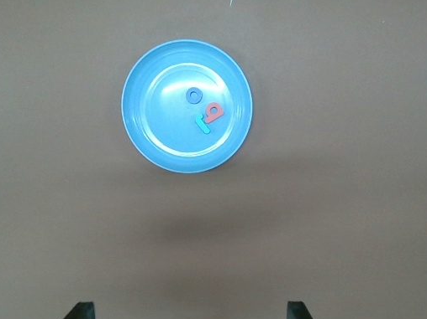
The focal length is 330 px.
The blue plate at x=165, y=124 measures 7.9 in across.
